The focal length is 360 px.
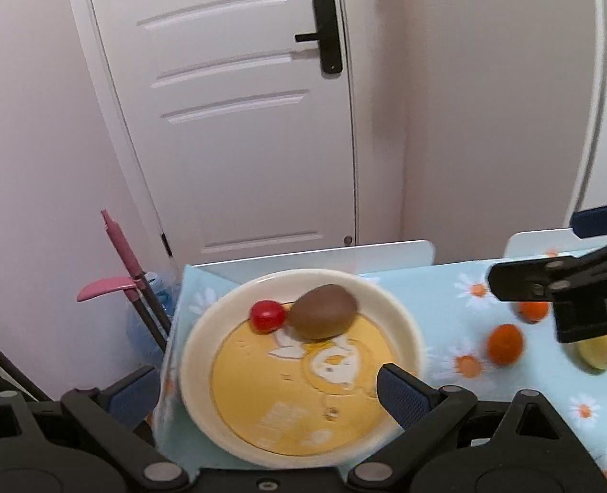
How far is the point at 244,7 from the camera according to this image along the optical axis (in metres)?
0.917

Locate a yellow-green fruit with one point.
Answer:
(602, 352)

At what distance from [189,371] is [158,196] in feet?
3.692

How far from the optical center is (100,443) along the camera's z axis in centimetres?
5.9

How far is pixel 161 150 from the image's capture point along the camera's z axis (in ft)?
3.806

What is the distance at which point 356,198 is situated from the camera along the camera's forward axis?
1.357 m

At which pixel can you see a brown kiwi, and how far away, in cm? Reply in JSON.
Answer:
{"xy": [322, 311], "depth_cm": 31.3}

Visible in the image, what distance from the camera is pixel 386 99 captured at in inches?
44.51

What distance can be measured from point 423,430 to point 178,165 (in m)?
1.271

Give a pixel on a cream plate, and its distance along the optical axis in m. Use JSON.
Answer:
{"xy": [200, 340], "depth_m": 0.305}

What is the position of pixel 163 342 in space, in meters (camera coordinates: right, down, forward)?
(-0.254, 0.173, 0.598)

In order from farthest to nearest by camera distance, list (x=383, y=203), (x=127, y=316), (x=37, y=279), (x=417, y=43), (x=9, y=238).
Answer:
(x=383, y=203), (x=127, y=316), (x=417, y=43), (x=37, y=279), (x=9, y=238)

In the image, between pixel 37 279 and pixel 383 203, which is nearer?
pixel 37 279

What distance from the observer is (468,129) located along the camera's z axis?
2.511 ft

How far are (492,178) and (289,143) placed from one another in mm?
709

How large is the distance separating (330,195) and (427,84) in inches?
22.27

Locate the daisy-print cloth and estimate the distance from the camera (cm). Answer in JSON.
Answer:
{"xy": [454, 320], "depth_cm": 33.6}

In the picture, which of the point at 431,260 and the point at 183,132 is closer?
the point at 431,260

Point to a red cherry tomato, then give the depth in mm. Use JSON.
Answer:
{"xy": [266, 315], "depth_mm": 324}

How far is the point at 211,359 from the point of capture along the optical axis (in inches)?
12.13

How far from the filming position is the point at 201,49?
98.0cm

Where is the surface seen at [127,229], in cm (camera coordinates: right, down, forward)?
(-63.0, -7.2, 118.2)
